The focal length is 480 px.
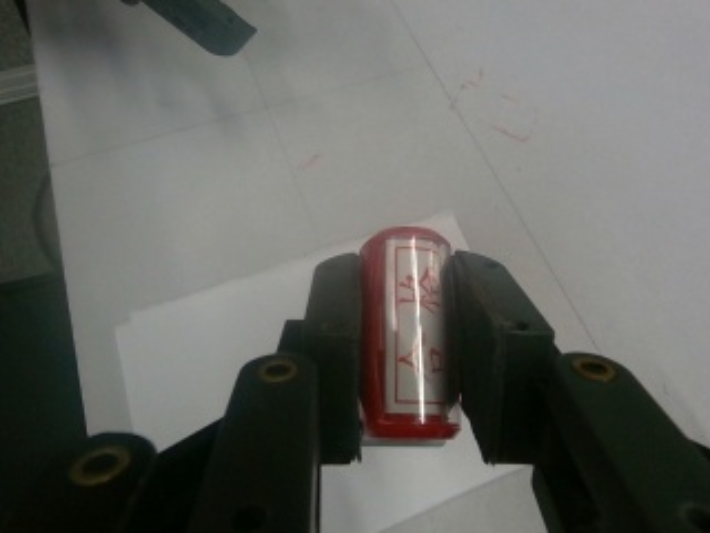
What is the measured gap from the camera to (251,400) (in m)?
0.064

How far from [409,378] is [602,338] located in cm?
14.3

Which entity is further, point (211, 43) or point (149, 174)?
point (149, 174)

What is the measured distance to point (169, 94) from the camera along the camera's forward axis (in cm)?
24.8

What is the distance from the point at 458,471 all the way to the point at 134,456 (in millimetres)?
143

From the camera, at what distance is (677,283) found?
0.210 meters

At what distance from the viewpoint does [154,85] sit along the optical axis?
25.0cm

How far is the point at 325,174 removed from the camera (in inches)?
9.08

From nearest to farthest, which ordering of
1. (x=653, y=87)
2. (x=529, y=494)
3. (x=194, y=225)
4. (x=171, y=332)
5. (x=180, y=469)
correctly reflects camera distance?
(x=180, y=469) < (x=529, y=494) < (x=171, y=332) < (x=194, y=225) < (x=653, y=87)

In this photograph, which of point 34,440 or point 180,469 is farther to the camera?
point 34,440

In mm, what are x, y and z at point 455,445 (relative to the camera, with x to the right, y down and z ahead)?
(38, 67, 179)

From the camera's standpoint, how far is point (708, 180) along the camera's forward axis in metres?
0.234

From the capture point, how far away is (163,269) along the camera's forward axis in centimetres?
20.7

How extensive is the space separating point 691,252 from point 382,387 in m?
0.198

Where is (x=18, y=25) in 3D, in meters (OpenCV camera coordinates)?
(-0.751, -0.538, 1.081)

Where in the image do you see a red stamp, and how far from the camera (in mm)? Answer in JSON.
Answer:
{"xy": [407, 327], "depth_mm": 94}

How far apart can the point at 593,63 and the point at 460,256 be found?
0.225 metres

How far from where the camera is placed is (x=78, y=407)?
29.0 centimetres
